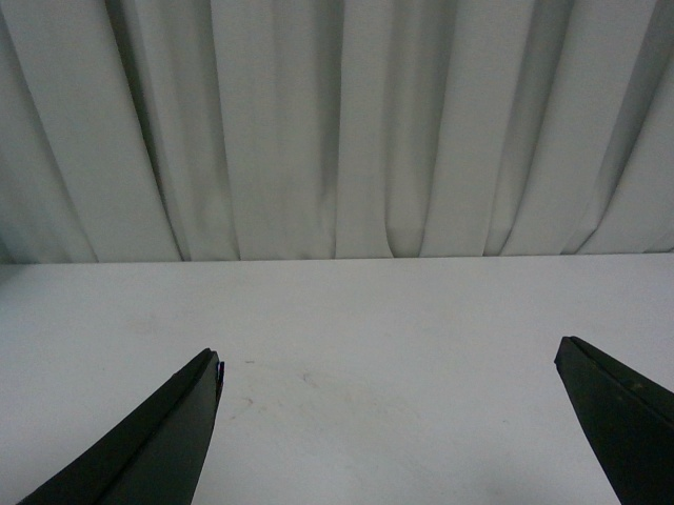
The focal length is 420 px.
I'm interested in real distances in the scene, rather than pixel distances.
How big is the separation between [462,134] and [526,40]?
0.381 feet

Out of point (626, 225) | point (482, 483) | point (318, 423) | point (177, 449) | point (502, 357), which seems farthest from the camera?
point (626, 225)

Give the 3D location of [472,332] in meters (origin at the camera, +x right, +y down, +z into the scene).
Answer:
(0.161, 0.090, 0.499)

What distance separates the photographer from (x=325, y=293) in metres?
0.573

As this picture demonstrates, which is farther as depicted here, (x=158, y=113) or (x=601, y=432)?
(x=158, y=113)

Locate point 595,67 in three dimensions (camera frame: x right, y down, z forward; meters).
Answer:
(0.291, -0.214, 0.468)

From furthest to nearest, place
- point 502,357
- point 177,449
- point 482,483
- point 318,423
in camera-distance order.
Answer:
point 502,357, point 318,423, point 482,483, point 177,449

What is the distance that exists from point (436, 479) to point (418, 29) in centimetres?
45.4

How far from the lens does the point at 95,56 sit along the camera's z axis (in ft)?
1.530

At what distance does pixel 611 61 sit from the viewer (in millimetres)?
463

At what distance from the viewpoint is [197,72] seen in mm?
491

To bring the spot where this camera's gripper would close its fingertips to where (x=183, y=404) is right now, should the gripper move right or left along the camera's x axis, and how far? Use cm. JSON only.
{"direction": "left", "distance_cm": 3.8}

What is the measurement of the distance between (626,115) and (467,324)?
32.8cm

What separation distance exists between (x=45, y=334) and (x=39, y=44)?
33.3 centimetres

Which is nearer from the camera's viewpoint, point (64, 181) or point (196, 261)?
point (64, 181)

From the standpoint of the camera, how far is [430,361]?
46.0cm

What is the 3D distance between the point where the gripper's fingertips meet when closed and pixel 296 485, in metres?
0.291

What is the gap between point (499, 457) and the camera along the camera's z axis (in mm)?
358

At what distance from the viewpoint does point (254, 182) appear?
557 mm

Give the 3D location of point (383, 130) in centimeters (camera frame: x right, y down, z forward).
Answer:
(5.6, -15.4, 50.9)

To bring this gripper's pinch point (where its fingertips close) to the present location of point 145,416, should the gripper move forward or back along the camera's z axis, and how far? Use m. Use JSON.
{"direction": "back", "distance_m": 0.023}

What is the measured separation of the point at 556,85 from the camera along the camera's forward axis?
490 mm

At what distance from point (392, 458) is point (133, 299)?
0.403 m

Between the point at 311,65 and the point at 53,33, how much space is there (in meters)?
0.280

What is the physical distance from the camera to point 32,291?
0.586 metres

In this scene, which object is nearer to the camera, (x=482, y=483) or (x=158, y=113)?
(x=482, y=483)

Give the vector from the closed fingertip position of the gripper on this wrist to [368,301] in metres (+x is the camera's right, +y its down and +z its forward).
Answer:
(0.032, 0.036, 0.455)
